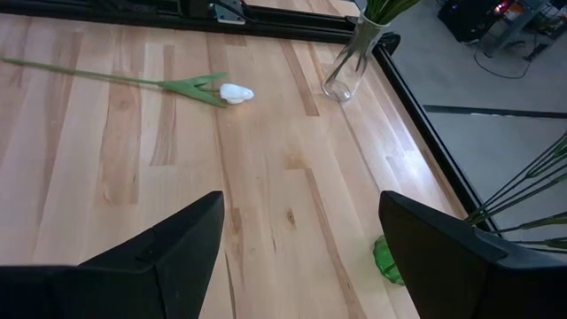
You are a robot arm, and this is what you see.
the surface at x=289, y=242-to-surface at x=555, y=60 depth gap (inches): 110
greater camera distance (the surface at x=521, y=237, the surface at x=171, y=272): surface at x=521, y=237
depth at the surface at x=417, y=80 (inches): 87
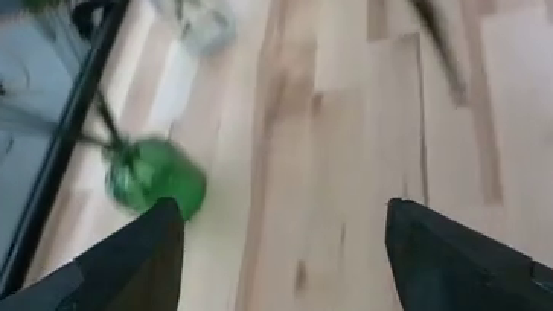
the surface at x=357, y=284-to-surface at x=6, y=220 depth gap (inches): 63
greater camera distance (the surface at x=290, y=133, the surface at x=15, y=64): surface at x=15, y=64
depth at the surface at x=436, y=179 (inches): 13
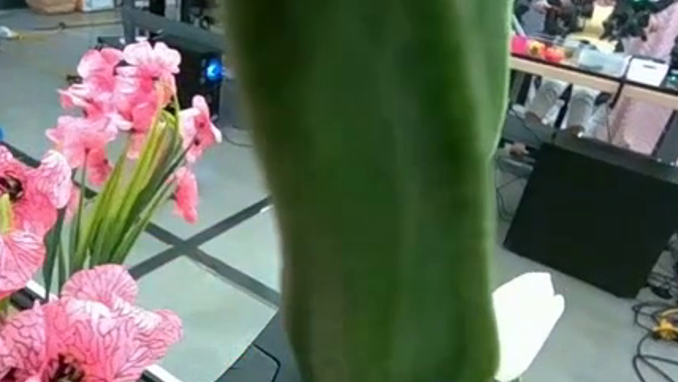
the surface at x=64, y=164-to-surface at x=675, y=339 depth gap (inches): 81
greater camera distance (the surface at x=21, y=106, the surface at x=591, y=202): surface at x=21, y=106
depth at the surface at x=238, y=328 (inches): 70
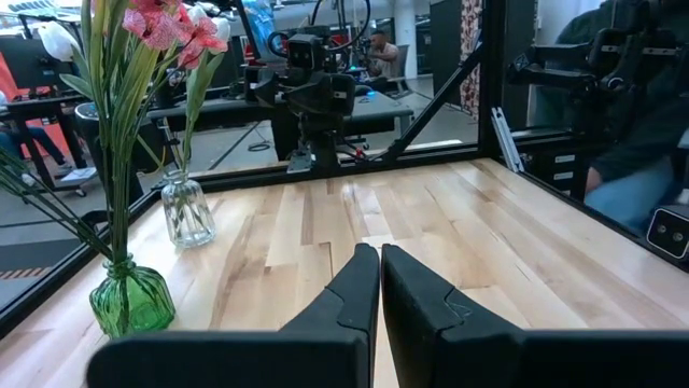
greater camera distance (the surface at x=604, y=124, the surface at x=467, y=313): surface at x=604, y=124
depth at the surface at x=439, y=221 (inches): 20
